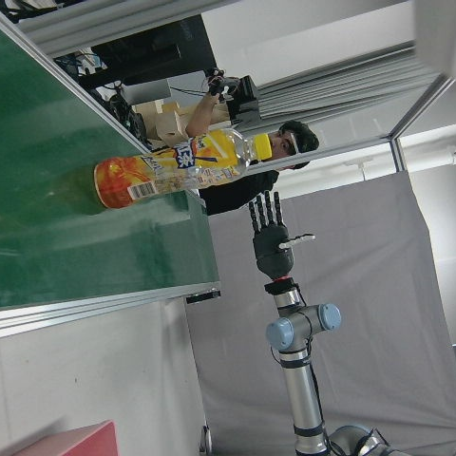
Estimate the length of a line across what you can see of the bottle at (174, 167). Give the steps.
True span ≈ 22.6 cm
Opposite edges: (96, 187), (269, 144)
Span in the image = √((269 − 96)² + (187 − 144)²) = 178 px
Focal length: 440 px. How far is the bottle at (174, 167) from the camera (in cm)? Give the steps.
Distance from the camera = focal length × true span ÷ span in the image = 440 × 22.6 ÷ 178 = 55.9 cm
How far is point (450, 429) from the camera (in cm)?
151.1
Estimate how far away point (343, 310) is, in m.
1.615
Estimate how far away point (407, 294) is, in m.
1.575
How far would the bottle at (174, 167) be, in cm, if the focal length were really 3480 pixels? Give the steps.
Distance from the camera = focal length × true span ÷ span in the image = 3480 × 22.6 ÷ 178 = 441.8 cm
